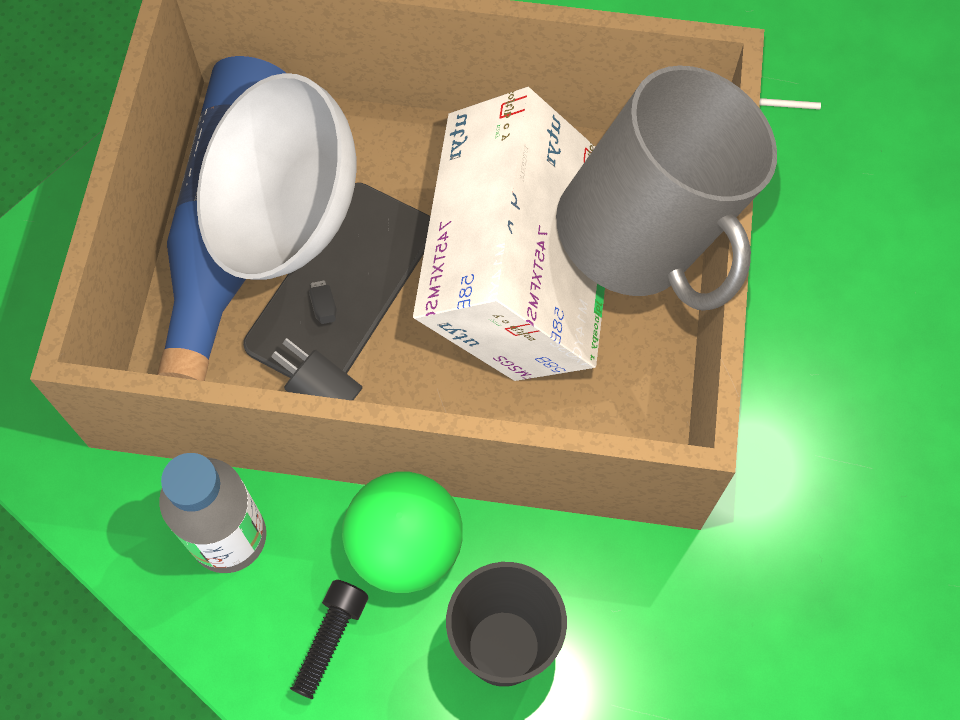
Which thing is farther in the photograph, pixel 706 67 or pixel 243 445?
pixel 706 67

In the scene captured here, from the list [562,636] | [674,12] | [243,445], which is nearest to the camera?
[562,636]

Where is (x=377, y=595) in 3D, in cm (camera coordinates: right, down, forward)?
(-6.4, 14.7, 79.9)

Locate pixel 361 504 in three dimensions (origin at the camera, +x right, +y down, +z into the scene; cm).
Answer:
(-7.0, 8.5, 75.6)

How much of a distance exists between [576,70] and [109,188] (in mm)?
318

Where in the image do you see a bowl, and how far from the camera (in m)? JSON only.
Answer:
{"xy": [276, 178], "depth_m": 0.834}

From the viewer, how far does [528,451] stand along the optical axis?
72.1 cm

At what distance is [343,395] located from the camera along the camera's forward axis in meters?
0.813

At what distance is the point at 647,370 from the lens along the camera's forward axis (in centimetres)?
85.5

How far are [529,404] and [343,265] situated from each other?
16.0 centimetres

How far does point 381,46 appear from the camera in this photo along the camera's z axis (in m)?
0.872

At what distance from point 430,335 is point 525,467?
0.503ft

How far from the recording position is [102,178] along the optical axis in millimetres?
776

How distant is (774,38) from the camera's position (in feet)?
3.157

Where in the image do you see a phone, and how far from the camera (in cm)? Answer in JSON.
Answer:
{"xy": [353, 278], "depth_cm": 87.2}

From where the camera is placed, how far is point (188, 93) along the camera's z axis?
909mm

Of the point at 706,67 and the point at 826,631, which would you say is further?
the point at 706,67

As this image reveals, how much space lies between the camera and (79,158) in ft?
3.022

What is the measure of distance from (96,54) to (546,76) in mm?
1027
